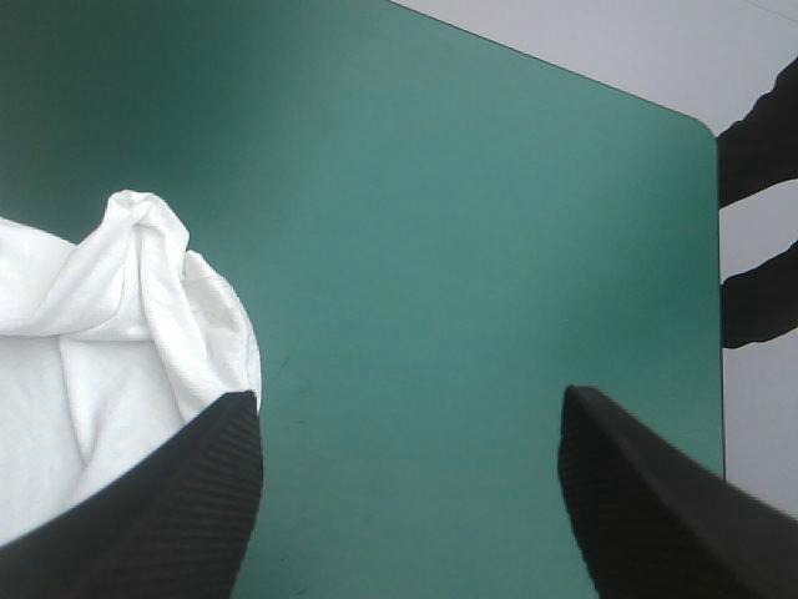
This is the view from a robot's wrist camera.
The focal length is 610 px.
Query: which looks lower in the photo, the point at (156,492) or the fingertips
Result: the point at (156,492)
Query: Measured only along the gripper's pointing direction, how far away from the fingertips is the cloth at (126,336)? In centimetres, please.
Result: 27.5 cm
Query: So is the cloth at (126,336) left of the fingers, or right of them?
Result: left
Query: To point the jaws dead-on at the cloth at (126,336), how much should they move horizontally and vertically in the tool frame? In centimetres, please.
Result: left by 18.7 cm and down by 11.8 cm
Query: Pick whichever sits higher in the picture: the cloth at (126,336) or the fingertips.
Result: the cloth at (126,336)
